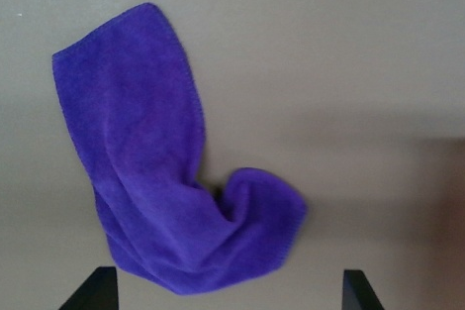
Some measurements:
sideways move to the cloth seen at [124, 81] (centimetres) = left 10
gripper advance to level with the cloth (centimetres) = 15
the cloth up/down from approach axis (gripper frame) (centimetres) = up 9
